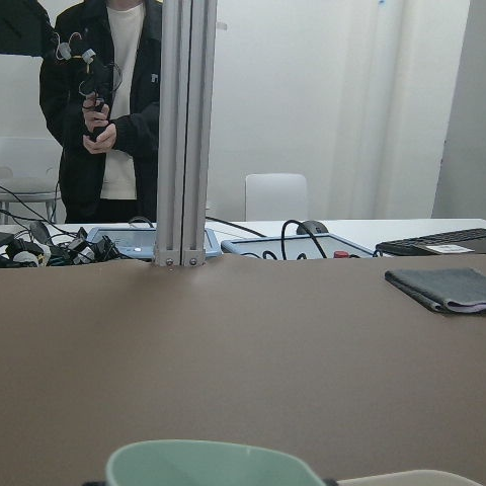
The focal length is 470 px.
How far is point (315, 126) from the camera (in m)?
2.728
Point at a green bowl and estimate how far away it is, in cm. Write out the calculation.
Position in the image: (153, 463)
Edge pixels: (107, 462), (303, 462)
Size in the image = 303 − 107 = 196 px
Actual size ≈ 8.6 cm
Distance from the camera = focal length × actual size ÷ size in the image = 470 × 8.6 ÷ 196 = 20.6 cm
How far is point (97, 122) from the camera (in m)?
1.361
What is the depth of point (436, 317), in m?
0.511
